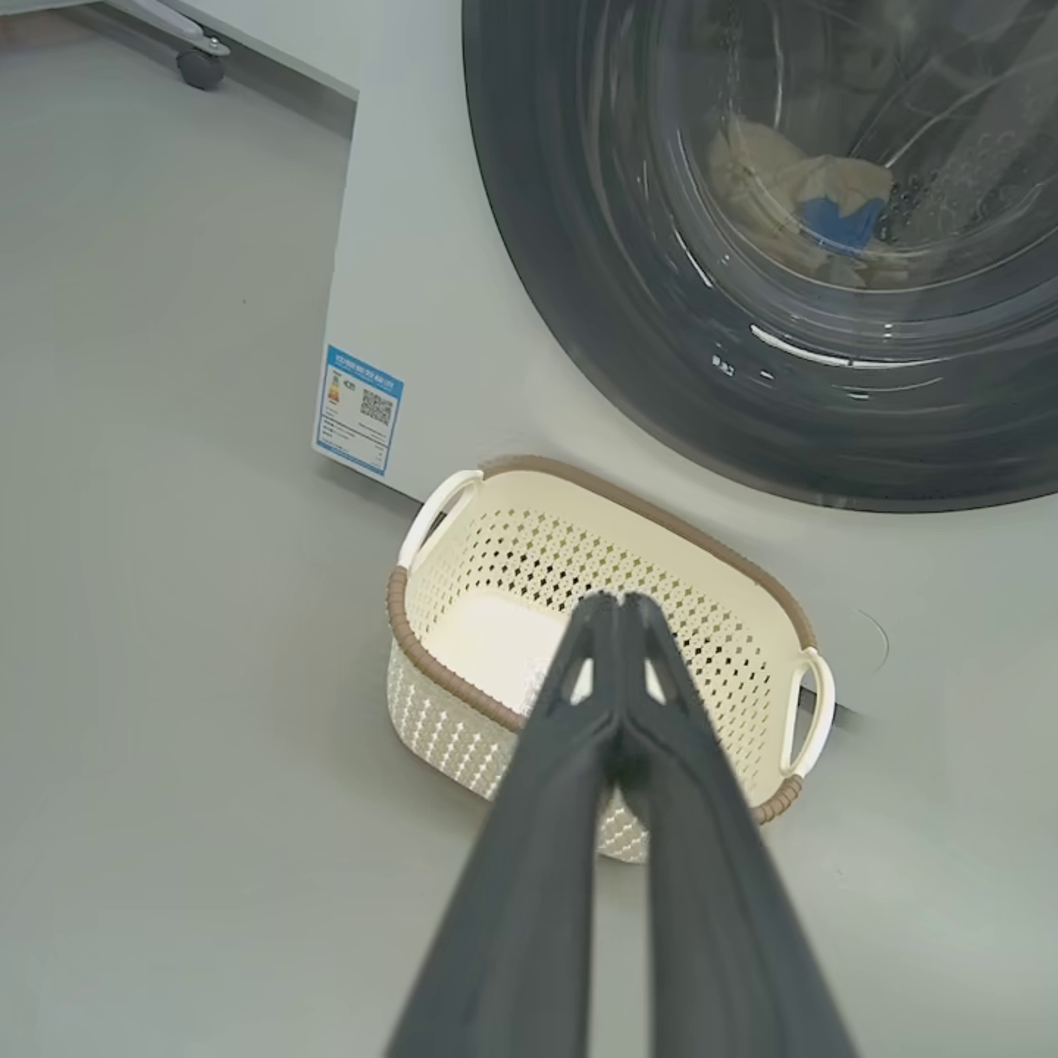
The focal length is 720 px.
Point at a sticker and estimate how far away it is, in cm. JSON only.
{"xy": [360, 394], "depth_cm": 58.4}
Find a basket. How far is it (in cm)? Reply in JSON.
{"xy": [550, 538], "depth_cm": 60.0}
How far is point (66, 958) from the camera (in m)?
0.365
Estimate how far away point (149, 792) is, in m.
0.434
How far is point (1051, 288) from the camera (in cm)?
41.9
